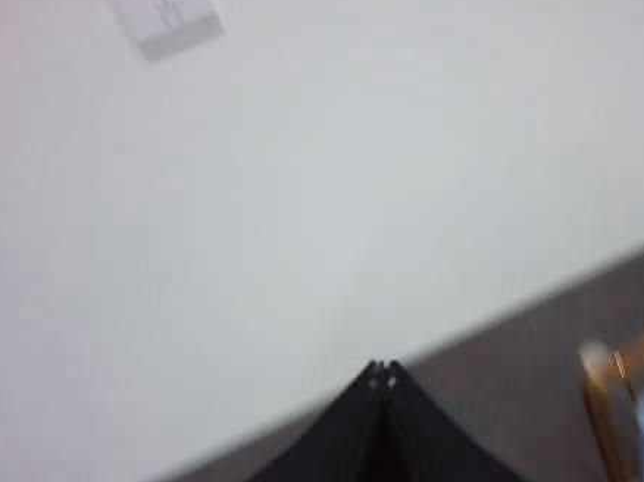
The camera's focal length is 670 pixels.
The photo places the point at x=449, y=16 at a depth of 739 millimeters.
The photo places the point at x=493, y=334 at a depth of 813 millimeters.
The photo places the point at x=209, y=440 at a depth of 831 millimeters.
